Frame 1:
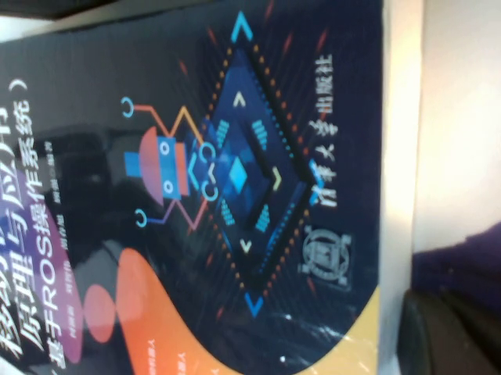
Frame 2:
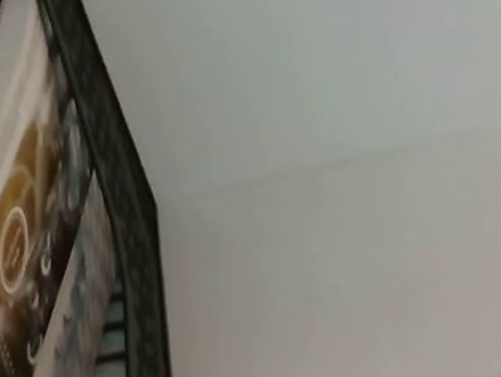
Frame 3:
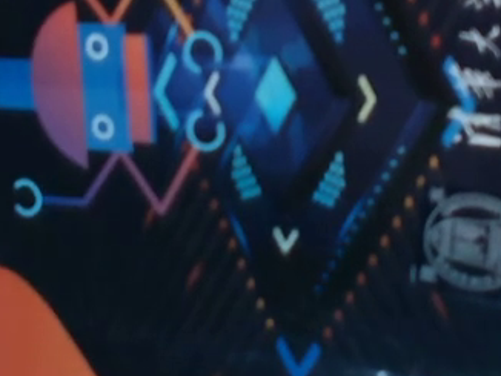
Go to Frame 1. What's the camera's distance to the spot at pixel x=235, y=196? The depth is 130 mm.
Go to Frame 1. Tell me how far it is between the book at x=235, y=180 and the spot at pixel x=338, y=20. Looks like 48 mm.
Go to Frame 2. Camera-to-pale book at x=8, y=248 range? Somewhere near 405 mm.
